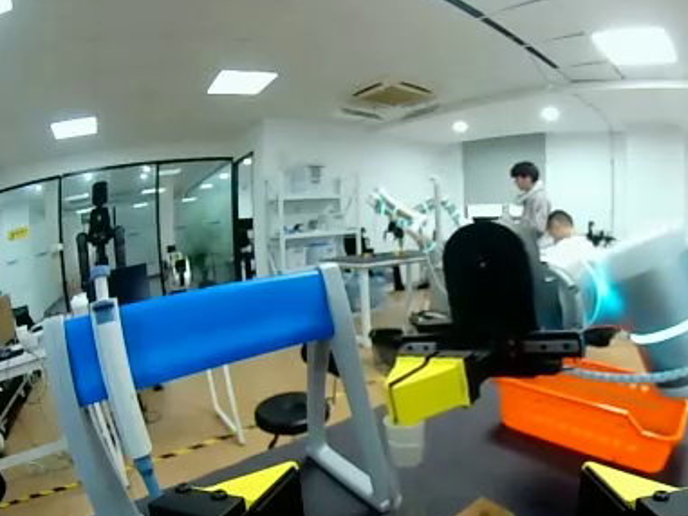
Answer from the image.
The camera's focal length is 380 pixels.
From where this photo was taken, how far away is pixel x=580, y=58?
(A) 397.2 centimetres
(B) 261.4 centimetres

B

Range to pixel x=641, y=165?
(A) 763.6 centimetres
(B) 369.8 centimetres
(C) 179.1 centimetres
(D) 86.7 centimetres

B

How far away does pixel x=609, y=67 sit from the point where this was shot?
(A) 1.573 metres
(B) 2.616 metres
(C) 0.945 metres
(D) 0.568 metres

B

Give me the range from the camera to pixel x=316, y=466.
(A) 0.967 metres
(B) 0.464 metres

B

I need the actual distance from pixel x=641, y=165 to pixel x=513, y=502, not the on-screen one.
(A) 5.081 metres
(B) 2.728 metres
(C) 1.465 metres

A

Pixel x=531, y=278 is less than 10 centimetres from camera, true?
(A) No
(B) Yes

A

